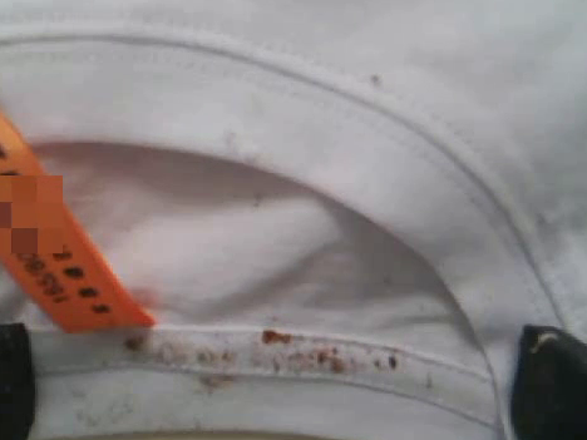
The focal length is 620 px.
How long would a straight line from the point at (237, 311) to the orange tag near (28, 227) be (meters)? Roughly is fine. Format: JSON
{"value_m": 0.04}
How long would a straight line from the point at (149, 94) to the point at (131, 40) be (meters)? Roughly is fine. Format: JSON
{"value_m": 0.01}
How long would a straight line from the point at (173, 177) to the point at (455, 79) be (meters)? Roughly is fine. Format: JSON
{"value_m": 0.05}
